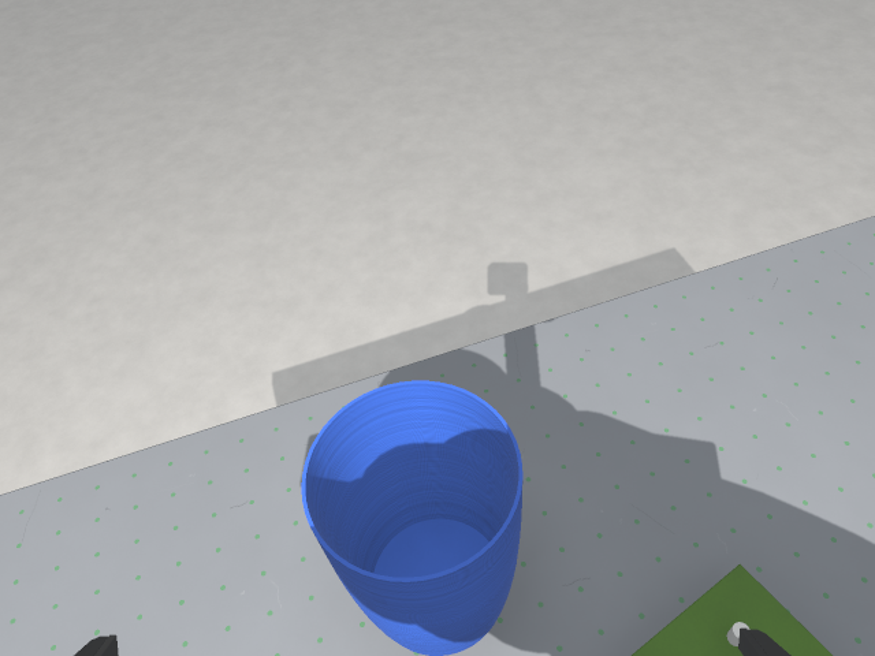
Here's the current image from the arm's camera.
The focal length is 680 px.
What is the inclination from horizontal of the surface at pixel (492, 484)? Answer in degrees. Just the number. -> 87
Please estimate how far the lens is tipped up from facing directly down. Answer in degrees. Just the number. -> 41
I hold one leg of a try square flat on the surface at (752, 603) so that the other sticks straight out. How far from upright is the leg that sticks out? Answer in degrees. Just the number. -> 0
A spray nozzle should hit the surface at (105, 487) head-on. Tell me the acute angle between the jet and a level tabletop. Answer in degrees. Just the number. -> 90
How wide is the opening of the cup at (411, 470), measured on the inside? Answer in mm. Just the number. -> 68
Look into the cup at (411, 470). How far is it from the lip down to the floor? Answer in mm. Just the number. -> 97
